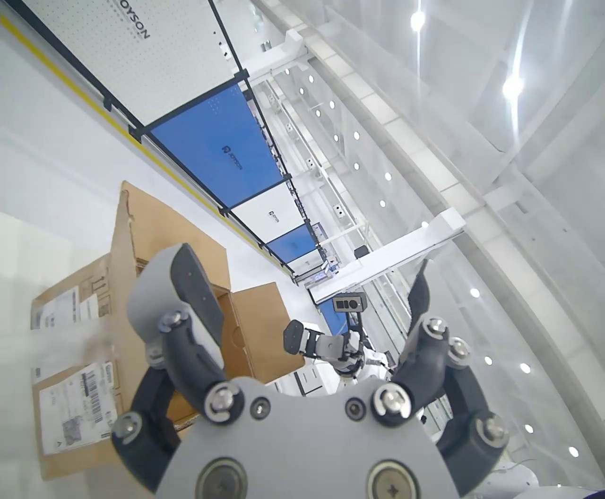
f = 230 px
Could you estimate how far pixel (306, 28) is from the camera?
1032.4 cm.
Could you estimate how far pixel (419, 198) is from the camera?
908.6 cm.
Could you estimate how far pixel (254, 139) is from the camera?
258.6 cm.
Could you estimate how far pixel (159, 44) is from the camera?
156.6 cm.
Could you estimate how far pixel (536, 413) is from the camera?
736.5 cm.
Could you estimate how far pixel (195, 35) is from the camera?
161.0 cm.
